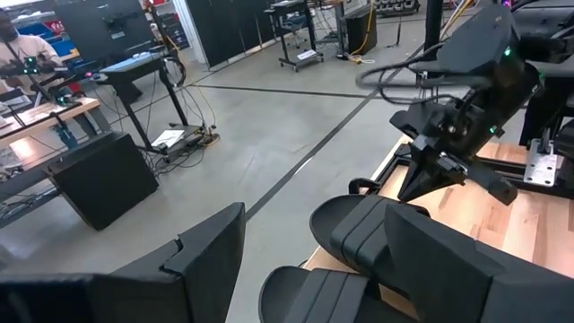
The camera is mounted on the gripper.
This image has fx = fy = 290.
Looking at the wrist camera feed, what's the up/down separation between the black slides at (359, 237) and the gripper's pointing line? Answer in a sentence.
Answer:
You need 0.156 meters down.
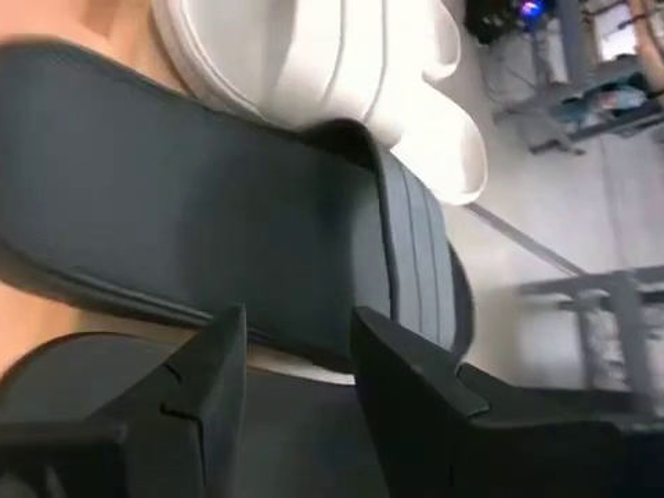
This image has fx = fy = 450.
Looking at the wrist camera feed, what's the up/down separation between the black slide at (172, 208) and the gripper's pointing line? Answer in a sentence.
Answer:
You need 0.011 meters up.
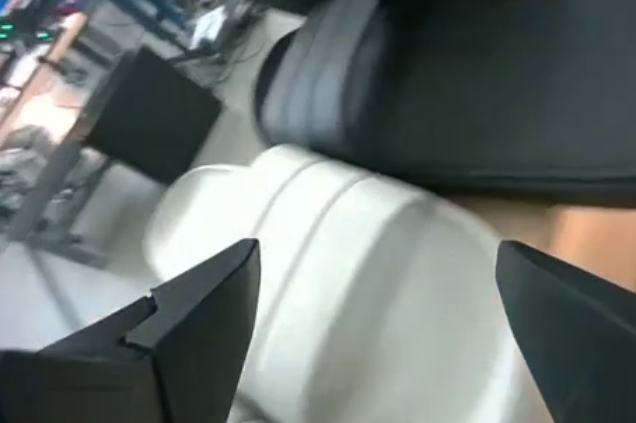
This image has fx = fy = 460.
Looking at the wrist camera feed, what's the up/down separation between the grey slide at (349, 275) and the gripper's pointing line? Answer in a sentence.
Answer:
You need 0.023 meters down.
